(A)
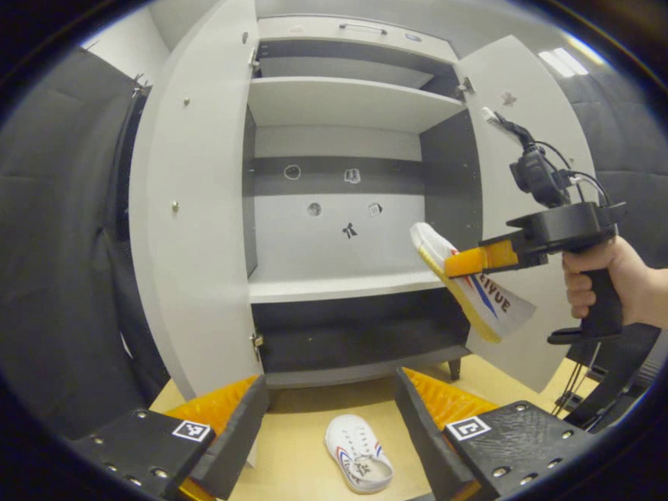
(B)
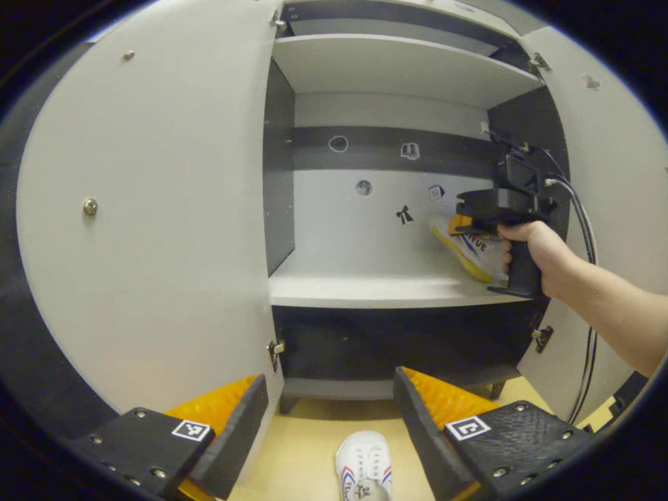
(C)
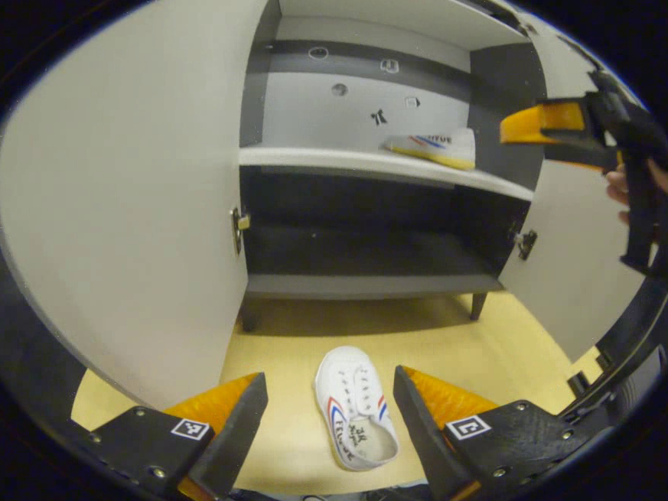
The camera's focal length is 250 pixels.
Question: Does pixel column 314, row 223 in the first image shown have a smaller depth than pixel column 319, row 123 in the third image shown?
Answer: No

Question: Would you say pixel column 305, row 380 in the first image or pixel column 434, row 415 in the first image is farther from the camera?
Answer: pixel column 305, row 380 in the first image

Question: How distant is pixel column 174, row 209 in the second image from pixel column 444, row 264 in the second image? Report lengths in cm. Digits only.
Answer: 49.1

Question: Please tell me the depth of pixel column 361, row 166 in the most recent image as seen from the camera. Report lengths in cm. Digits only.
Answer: 26.3

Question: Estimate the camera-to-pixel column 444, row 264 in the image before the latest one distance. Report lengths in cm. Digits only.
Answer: 48.2

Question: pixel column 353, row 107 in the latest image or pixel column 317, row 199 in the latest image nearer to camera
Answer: pixel column 353, row 107 in the latest image

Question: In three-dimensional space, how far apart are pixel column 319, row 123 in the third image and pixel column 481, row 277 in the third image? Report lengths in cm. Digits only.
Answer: 47.2

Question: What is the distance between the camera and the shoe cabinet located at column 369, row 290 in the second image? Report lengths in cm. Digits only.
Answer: 35.0

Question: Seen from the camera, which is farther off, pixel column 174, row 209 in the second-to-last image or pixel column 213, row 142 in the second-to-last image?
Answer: pixel column 213, row 142 in the second-to-last image

